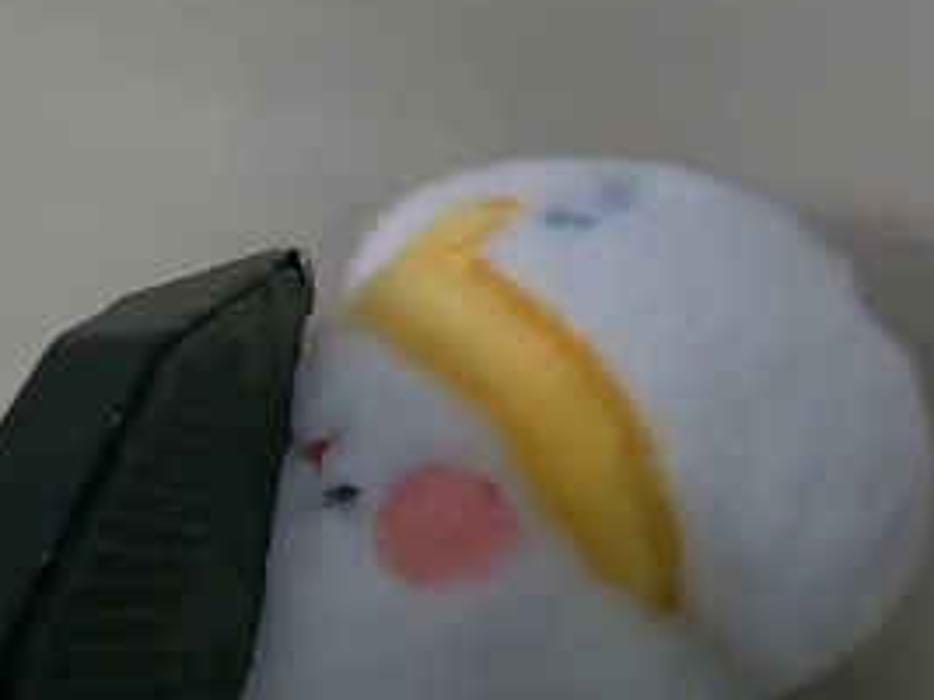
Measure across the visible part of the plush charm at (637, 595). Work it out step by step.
Real size: about 4.2 cm
Opposite edges: (277, 523), (857, 640)
Size in the image = sqrt((857 - 277)^2 + (640 - 523)^2) = 592 px
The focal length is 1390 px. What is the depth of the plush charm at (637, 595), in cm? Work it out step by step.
Distance from the camera = focal length * real size / size in the image = 1390 * 4.2 / 592 = 9.9 cm
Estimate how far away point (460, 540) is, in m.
0.090
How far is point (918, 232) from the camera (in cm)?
13.7
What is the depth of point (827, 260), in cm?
10.9
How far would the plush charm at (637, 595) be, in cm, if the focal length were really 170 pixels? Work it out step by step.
Distance from the camera = focal length * real size / size in the image = 170 * 4.2 / 592 = 1.2 cm
